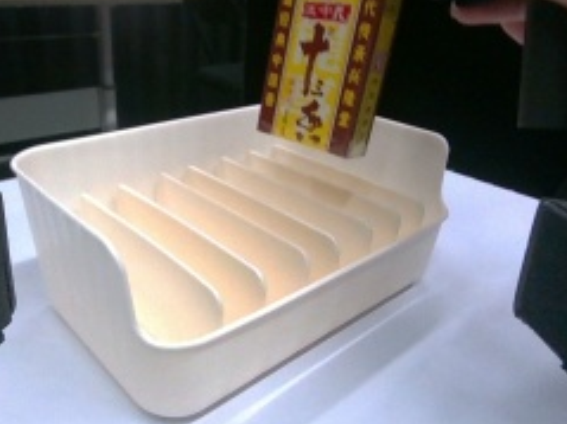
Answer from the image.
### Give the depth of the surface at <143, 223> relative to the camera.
283 mm

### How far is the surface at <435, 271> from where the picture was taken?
367 mm

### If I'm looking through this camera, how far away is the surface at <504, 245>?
414 mm

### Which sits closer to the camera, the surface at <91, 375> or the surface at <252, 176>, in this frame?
The surface at <91, 375>

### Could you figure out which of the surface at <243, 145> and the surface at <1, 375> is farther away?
The surface at <243, 145>

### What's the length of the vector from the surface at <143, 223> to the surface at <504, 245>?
277 mm

